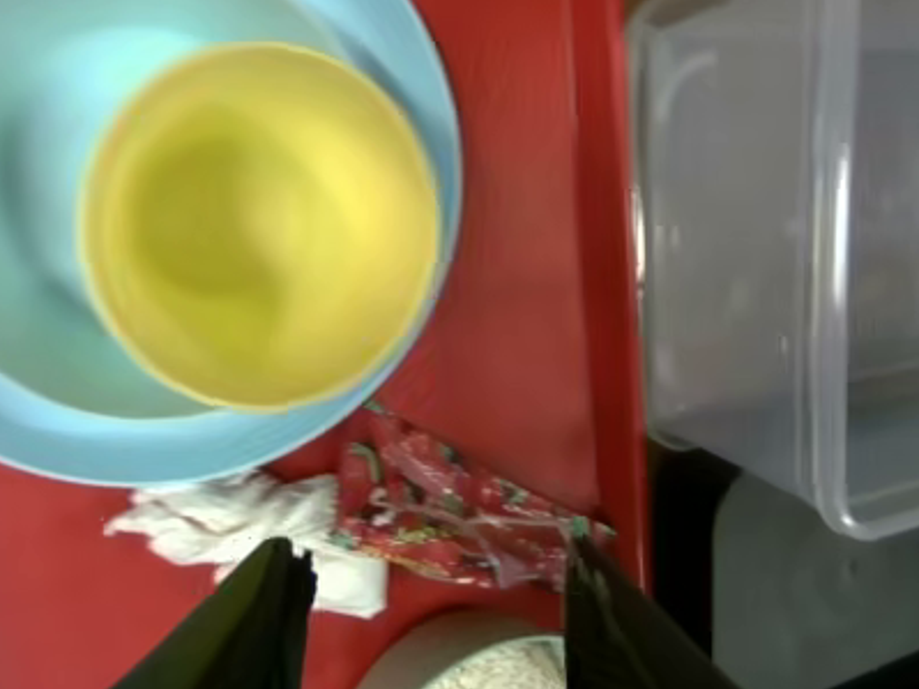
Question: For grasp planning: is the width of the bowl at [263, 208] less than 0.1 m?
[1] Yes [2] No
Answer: [1]

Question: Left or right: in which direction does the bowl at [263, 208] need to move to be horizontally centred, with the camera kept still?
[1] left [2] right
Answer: [2]

